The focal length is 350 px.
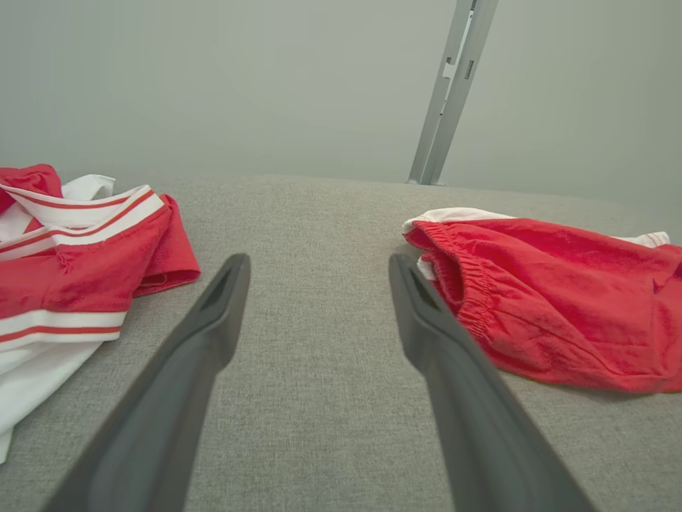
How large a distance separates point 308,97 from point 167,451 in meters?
0.722

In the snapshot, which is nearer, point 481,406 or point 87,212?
point 481,406

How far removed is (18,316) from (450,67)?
78.2cm

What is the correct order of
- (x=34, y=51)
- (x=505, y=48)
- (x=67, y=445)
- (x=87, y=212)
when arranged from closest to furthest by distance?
(x=67, y=445)
(x=87, y=212)
(x=34, y=51)
(x=505, y=48)

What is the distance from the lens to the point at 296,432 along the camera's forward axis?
187 millimetres

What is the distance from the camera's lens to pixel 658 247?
1.073 feet

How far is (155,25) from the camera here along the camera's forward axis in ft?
1.856

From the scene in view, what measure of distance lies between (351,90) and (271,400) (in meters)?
0.651

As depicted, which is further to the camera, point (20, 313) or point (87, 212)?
point (87, 212)

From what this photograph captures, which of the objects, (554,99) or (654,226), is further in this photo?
(554,99)

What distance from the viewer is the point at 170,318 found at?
22.5 cm

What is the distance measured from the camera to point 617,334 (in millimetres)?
239

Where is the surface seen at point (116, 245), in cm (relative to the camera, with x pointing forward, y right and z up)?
(20.7, -14.3, 0.6)

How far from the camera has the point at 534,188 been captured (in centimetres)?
90.4

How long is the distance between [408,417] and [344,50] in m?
0.657

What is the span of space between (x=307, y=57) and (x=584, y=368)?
647 mm

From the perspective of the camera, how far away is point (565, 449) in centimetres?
20.7

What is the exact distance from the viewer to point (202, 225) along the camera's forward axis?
314mm

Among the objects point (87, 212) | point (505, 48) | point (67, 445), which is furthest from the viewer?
point (505, 48)

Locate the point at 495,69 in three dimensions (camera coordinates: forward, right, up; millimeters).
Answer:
(720, 316, 383)

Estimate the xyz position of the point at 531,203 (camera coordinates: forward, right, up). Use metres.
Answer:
(0.489, 0.257, 0.072)

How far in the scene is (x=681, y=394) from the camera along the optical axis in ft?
0.816

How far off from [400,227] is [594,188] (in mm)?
829
